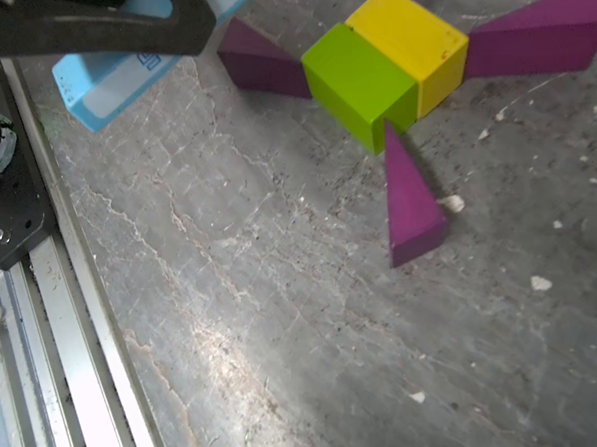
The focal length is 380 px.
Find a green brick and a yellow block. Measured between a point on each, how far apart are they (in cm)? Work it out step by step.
Green brick: at (360, 85), depth: about 19.1 cm
Yellow block: at (420, 43), depth: about 18.8 cm
Difference across the image: about 3.4 cm
Depth difference = 19.1 - 18.8 = 0.3 cm
Distance = sqrt(difference across the image^2 + depth difference^2) = sqrt(3.4^2 + 0.3^2) = 3.4 cm
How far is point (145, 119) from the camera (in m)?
0.276
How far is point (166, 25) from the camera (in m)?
0.126
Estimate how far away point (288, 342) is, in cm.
19.7
